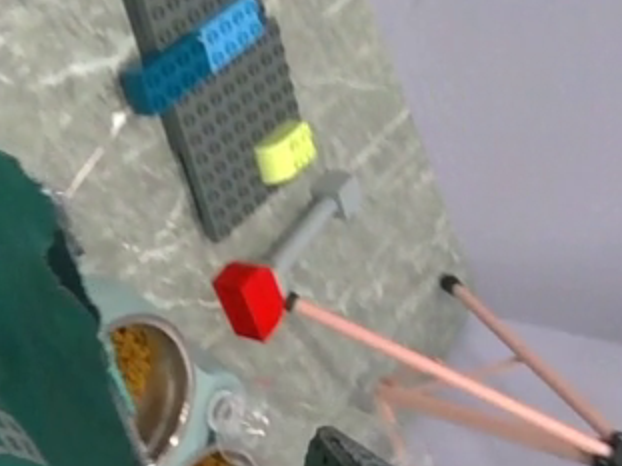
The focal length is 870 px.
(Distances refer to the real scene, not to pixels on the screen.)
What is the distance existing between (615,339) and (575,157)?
11.73 inches

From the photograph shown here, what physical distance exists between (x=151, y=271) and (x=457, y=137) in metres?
0.408

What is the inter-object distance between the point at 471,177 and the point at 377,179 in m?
0.127

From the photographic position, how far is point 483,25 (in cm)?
81.3

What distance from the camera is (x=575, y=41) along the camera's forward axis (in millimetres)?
788

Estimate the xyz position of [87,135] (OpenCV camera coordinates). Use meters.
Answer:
(-0.152, -0.067, 0.577)

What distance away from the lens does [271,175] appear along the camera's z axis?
0.704 metres

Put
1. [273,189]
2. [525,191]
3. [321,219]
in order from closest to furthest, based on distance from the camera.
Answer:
[273,189] → [321,219] → [525,191]

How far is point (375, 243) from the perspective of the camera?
3.002ft

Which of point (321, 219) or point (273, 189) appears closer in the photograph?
point (273, 189)

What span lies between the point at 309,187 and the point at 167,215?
18.4 cm

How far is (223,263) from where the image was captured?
72.0cm

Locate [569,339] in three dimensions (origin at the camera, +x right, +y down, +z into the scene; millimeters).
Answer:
(300, 131, 1114)

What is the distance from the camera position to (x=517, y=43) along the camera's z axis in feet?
2.663

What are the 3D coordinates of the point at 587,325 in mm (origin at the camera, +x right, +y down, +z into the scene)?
(313, 112, 1093)

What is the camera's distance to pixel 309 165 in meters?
0.799

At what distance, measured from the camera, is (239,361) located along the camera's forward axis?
76.2 cm

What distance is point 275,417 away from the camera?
82.4cm

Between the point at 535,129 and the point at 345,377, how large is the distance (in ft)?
0.981

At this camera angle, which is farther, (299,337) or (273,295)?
(299,337)

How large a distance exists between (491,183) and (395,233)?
0.112m

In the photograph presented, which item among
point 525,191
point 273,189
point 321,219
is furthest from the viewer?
point 525,191
